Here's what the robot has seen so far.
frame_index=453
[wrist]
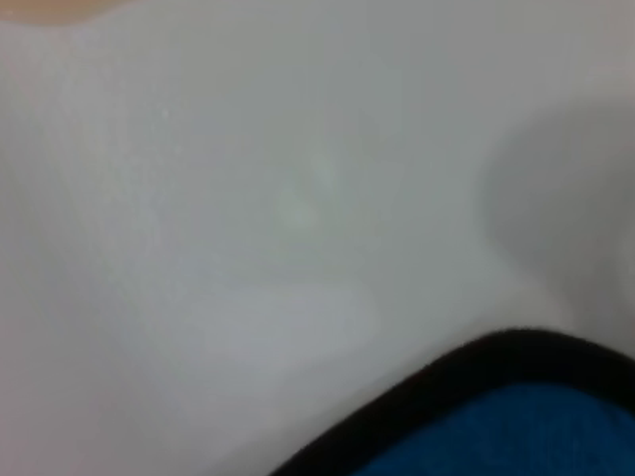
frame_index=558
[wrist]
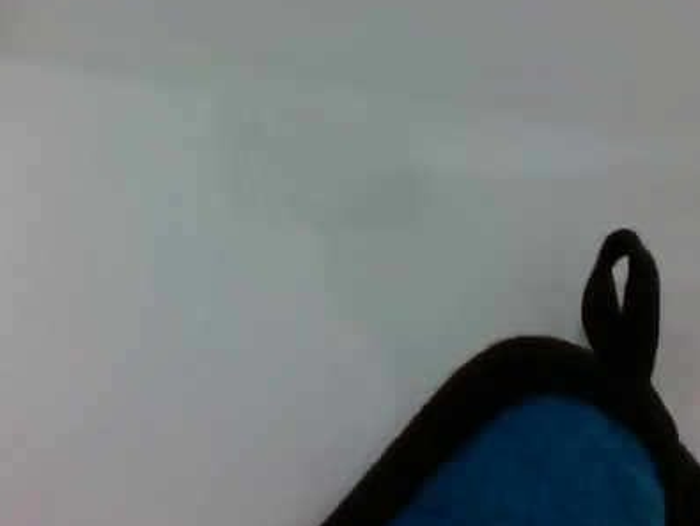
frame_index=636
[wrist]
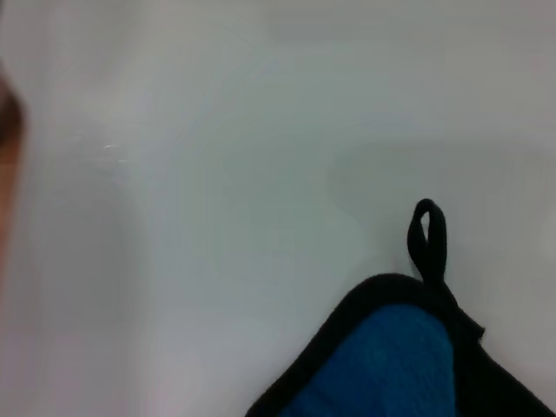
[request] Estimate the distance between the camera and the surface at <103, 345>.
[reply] 21.8 cm
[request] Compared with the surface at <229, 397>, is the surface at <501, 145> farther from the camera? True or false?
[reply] true
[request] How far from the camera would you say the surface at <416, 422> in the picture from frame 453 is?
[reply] 19.2 cm
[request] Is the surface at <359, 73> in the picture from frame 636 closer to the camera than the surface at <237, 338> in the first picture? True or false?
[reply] false
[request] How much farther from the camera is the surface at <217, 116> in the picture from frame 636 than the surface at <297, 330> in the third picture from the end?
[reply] 5.8 cm
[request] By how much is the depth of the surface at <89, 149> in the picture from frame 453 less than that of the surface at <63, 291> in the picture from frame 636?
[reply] 3.7 cm
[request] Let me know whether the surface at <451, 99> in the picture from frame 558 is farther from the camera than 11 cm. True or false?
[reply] true
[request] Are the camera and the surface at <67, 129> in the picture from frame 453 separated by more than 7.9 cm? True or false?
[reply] true
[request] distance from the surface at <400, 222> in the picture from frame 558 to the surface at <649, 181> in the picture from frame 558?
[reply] 5.9 cm
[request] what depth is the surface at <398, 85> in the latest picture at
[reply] 25.2 cm
